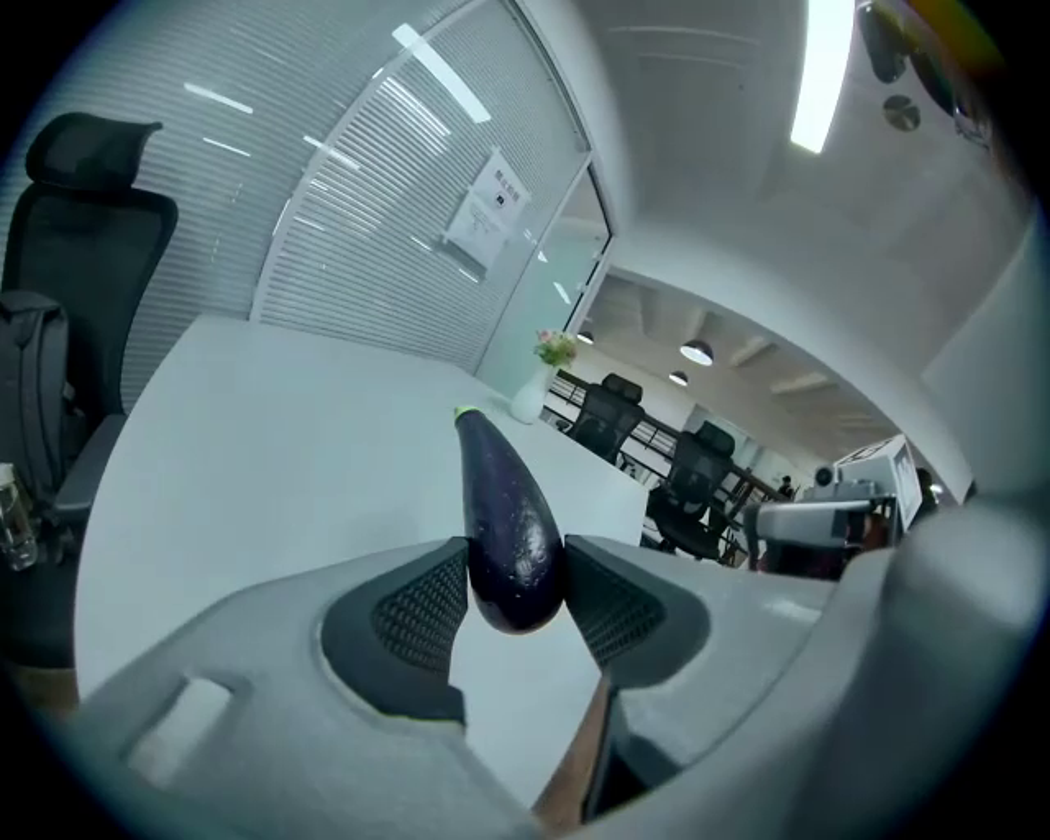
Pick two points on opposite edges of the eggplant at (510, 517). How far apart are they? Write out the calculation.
Actual size ~ 3.6 cm
Edges: (465, 522), (550, 514)
Size in the image = sqrt((550 - 465)**2 + (522 - 514)**2) = 85 px
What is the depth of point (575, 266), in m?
1.833
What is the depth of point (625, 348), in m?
4.359
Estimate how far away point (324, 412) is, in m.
0.330
